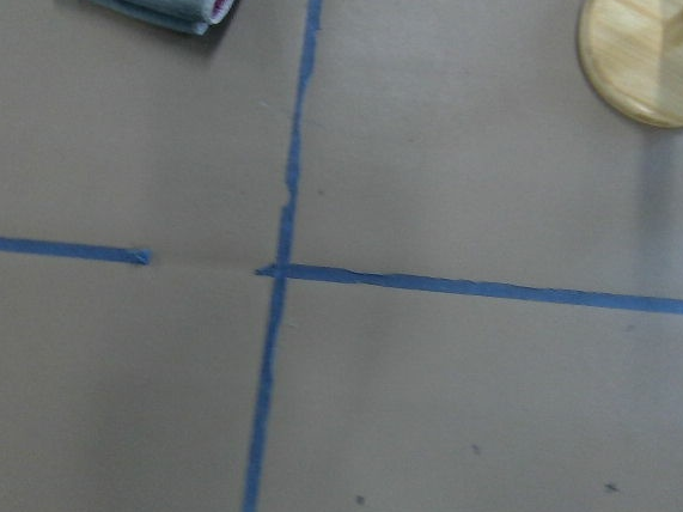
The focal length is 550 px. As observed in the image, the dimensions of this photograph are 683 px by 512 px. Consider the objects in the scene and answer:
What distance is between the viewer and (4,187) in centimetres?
38.0

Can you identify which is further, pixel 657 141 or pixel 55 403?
pixel 657 141

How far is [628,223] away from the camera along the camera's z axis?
0.400 metres

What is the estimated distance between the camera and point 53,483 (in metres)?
0.362

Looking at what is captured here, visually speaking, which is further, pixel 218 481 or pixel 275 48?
pixel 275 48

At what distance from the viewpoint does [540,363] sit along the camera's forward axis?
386 mm

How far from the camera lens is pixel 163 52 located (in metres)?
0.396

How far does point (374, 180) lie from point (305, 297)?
97mm

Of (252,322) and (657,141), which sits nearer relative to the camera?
(252,322)

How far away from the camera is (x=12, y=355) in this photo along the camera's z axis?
36.9cm

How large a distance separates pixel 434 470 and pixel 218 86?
0.307m

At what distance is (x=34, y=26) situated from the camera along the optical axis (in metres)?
0.394

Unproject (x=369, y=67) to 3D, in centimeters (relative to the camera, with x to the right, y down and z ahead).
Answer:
(2.0, -13.8, 40.3)

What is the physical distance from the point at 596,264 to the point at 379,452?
0.200 meters

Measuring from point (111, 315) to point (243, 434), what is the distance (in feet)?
0.397

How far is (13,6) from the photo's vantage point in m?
0.394

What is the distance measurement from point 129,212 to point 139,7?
146 millimetres

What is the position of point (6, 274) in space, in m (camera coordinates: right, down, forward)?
(-0.230, 0.013, 0.374)

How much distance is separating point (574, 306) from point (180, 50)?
0.336 meters

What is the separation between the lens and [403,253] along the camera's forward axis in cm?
38.9

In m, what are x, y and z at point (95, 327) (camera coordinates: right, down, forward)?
(-0.168, 0.049, 0.373)
